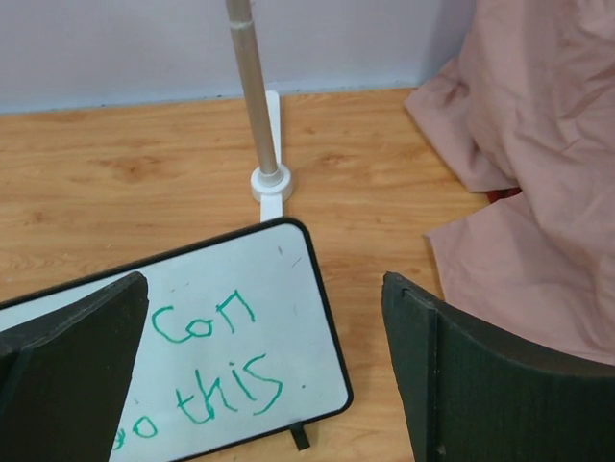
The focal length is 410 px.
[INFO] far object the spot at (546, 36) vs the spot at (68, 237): the spot at (68, 237)
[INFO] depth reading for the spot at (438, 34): 640 mm
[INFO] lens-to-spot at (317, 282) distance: 347 mm
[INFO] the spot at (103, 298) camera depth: 111 mm
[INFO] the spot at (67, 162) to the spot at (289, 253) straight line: 525 mm
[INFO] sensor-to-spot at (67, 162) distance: 663 mm
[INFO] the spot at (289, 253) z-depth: 334 mm
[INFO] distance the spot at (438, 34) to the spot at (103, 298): 668 mm
